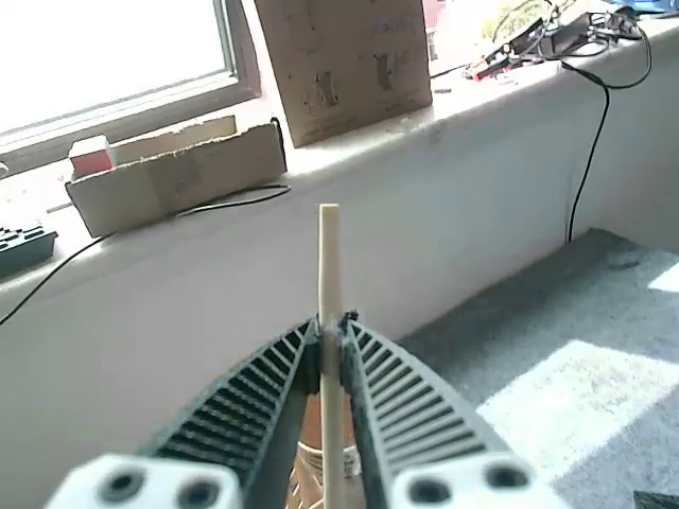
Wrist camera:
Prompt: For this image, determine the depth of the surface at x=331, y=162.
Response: Around 484 mm.

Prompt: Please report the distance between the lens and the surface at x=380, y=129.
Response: Around 546 mm.

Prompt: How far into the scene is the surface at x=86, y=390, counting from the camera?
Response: Around 453 mm.

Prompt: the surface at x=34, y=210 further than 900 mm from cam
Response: No.

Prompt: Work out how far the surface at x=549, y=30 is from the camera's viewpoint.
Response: Around 635 mm.

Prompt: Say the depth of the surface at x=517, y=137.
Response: Around 624 mm.

